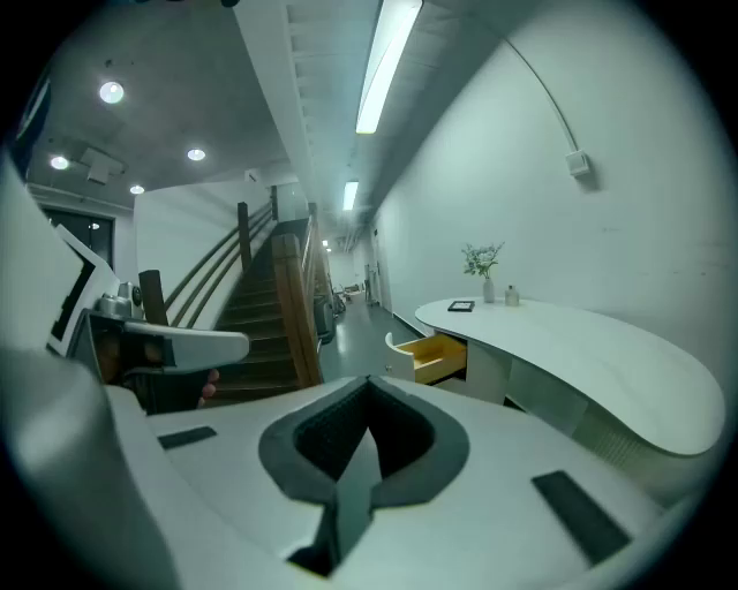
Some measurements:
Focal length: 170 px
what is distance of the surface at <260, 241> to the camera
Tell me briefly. Roughly 11.1 ft from the viewpoint.
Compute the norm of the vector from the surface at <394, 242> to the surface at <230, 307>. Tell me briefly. 8.5 ft or so.
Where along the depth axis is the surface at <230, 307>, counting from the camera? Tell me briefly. About 6.6 ft from the camera.
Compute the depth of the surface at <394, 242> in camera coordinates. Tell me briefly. I'd say 8.7 ft.
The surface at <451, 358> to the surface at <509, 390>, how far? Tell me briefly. 2.1 ft
